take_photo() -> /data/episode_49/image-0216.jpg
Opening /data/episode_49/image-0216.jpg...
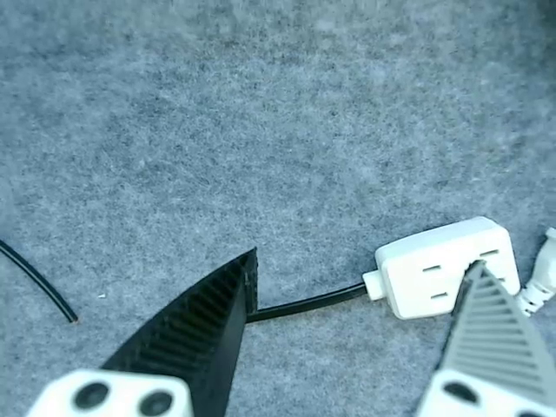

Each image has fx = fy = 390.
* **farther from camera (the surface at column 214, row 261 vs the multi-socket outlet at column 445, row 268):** the surface at column 214, row 261
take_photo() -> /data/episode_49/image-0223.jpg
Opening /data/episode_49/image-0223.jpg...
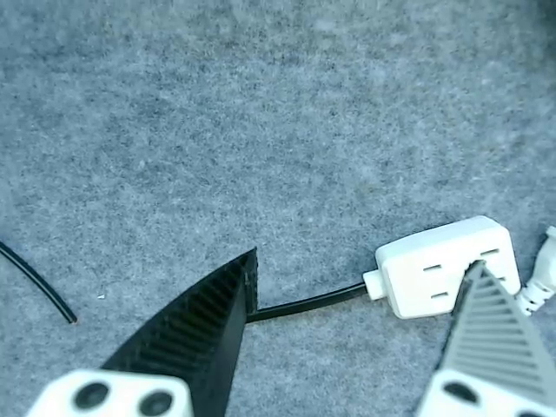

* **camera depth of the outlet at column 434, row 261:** 0.15m
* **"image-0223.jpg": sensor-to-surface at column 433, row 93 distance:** 0.16m
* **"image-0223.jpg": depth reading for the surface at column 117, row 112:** 0.17m
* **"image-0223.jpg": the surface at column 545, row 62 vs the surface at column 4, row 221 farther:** the surface at column 4, row 221
